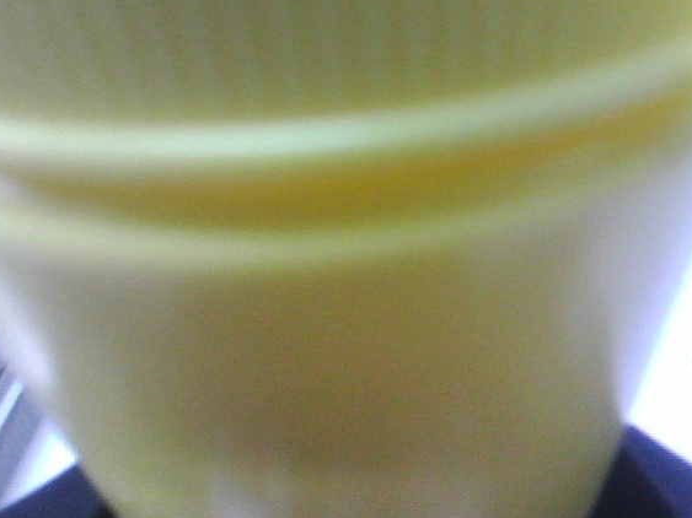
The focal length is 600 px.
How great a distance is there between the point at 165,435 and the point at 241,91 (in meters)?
0.12

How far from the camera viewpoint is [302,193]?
0.16 m

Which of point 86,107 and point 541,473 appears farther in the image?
point 86,107

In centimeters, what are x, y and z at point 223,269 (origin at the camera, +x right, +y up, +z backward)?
(-3.1, -0.3, -15.3)

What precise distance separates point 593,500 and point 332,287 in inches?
2.78

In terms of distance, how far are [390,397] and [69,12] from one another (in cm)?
16.8

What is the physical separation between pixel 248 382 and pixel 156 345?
0.03 metres

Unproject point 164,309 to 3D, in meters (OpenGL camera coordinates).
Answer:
(-0.043, -0.012, -0.144)

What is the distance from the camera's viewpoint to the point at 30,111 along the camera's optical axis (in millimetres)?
191

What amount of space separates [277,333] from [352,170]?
5.8 centimetres

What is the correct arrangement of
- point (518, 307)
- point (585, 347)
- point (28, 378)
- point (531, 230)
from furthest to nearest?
point (28, 378)
point (585, 347)
point (531, 230)
point (518, 307)

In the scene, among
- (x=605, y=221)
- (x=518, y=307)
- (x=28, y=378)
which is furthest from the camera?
(x=605, y=221)

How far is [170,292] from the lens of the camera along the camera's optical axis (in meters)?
0.15

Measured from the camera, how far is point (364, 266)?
143 mm

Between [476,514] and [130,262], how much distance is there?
0.23 metres

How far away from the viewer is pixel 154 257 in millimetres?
242

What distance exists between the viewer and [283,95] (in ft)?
0.60

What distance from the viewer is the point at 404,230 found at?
0.15 metres

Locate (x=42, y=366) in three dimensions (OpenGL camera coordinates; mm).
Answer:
(-123, -43, -250)

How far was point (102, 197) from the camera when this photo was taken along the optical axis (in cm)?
19.3

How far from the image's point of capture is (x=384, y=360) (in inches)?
4.60

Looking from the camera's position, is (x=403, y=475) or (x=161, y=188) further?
(x=161, y=188)

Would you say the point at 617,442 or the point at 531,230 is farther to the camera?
the point at 531,230
